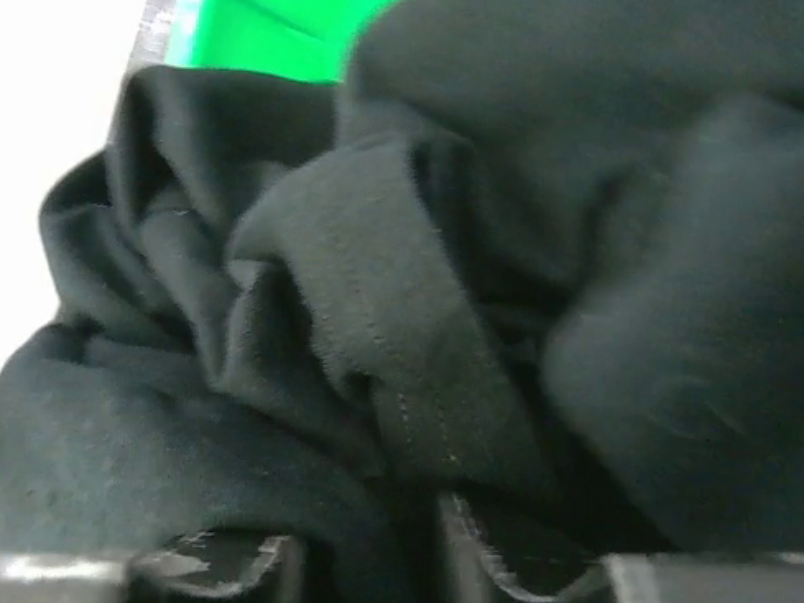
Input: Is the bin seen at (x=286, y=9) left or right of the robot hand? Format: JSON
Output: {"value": "left"}
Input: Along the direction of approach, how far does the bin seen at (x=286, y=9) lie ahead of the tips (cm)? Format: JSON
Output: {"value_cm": 17.0}
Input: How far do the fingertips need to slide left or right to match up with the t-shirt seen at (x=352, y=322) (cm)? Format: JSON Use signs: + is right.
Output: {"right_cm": -0.4}
